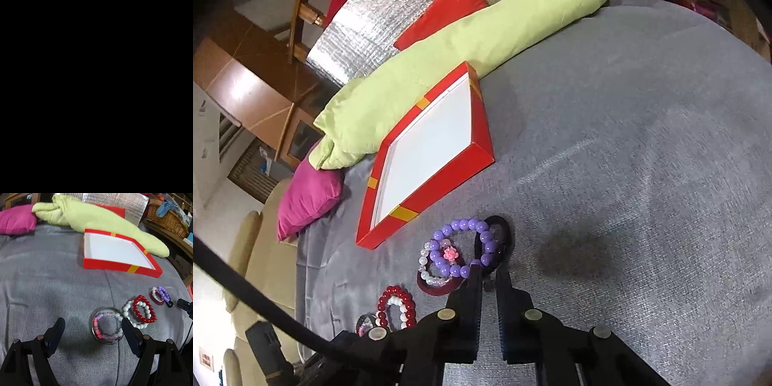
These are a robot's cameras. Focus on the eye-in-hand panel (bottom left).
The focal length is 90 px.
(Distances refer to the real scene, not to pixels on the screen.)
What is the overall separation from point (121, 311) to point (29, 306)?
0.535 feet

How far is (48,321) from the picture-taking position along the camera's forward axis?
0.388ft

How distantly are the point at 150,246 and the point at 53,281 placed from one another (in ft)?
1.74

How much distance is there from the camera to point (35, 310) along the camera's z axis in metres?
0.12

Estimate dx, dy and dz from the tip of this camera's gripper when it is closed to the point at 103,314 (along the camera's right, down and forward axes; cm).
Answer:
(1.8, -0.1, 1.9)

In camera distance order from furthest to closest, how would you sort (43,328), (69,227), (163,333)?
(69,227) → (163,333) → (43,328)

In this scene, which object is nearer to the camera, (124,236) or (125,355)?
(125,355)

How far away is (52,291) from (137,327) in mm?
164

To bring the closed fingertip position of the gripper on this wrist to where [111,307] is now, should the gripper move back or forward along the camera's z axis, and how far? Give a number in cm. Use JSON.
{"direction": "forward", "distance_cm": 3.1}

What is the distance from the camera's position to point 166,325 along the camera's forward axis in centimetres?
16.1

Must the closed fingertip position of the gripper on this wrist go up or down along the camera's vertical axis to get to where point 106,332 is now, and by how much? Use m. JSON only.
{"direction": "down", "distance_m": 0.025}

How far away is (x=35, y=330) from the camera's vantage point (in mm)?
104

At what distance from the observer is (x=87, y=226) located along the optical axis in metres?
0.35

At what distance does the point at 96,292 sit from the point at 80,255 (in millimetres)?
137

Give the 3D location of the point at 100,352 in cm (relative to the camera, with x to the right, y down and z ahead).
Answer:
(0.7, 9.1, 11.0)

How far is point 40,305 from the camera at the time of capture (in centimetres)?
12.8

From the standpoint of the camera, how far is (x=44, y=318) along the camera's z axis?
11.9 cm

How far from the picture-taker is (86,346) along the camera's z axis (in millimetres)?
112

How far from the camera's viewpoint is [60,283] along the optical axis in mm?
165

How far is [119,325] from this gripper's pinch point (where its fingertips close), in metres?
0.05

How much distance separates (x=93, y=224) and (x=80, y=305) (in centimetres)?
38.5

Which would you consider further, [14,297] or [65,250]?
[65,250]

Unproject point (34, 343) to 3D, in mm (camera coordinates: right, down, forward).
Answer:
(-53, 46, 54)

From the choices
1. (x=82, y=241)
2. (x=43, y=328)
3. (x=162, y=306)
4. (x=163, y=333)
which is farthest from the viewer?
(x=82, y=241)

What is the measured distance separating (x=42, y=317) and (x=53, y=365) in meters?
0.07

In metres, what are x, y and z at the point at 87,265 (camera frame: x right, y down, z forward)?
(-0.023, -0.057, 0.214)

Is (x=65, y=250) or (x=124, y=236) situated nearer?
(x=65, y=250)
